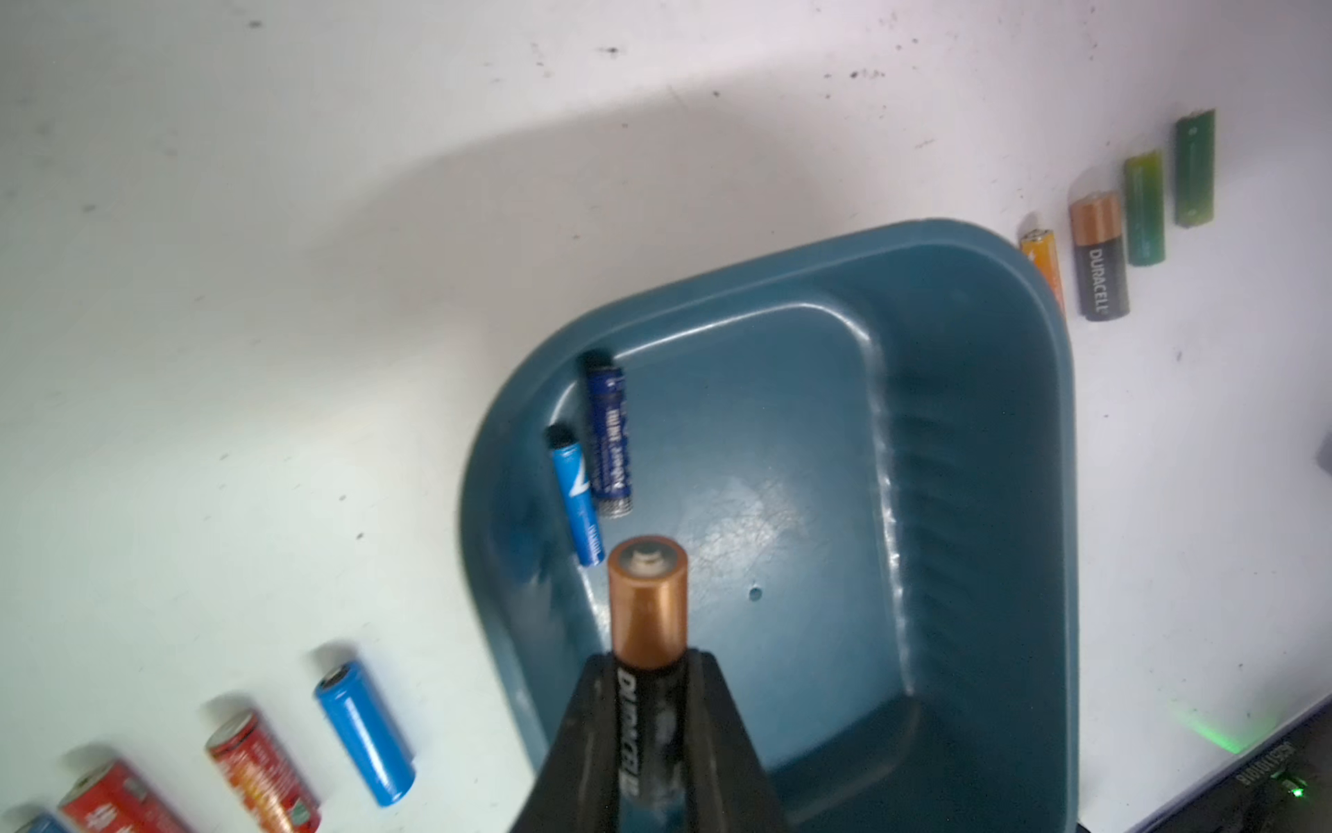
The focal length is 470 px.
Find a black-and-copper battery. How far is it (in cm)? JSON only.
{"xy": [649, 562], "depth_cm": 8.1}
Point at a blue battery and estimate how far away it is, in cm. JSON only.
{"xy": [344, 692], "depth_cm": 15.4}
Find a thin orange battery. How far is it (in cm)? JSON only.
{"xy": [1038, 241], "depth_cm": 18.6}
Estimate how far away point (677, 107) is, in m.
0.153
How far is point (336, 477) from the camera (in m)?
0.151
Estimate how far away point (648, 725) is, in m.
0.083
